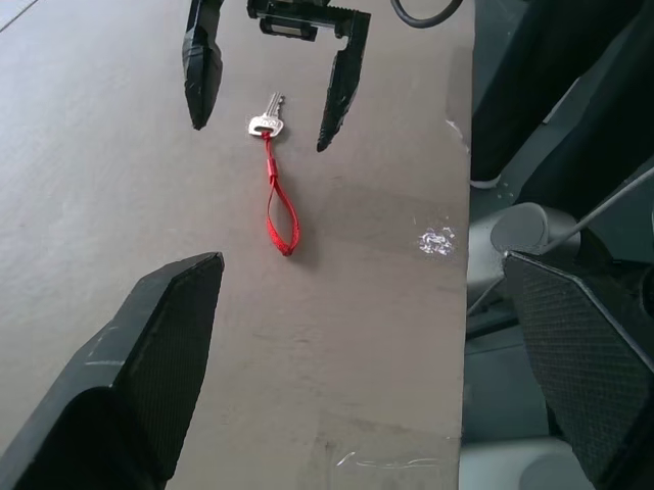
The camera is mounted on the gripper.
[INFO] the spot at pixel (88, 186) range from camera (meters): 0.26
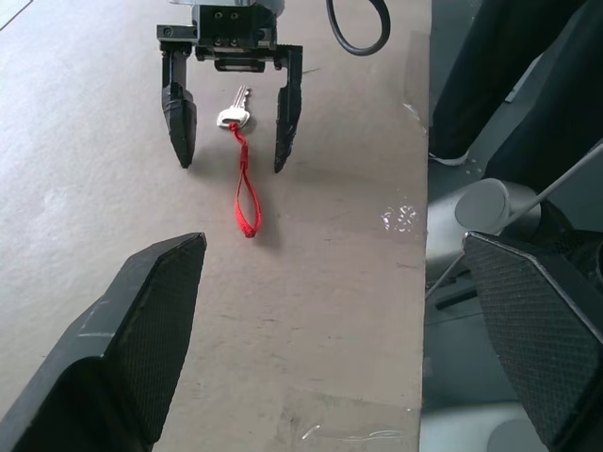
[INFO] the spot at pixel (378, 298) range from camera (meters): 0.21
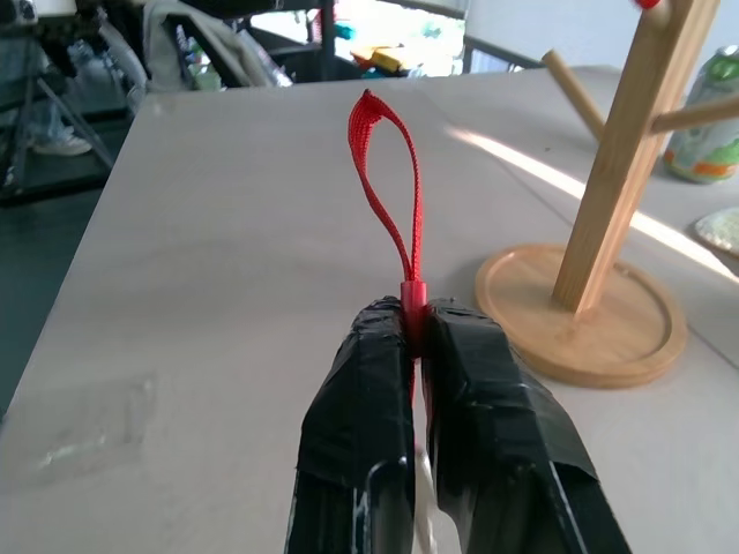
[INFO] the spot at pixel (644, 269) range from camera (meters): 0.33
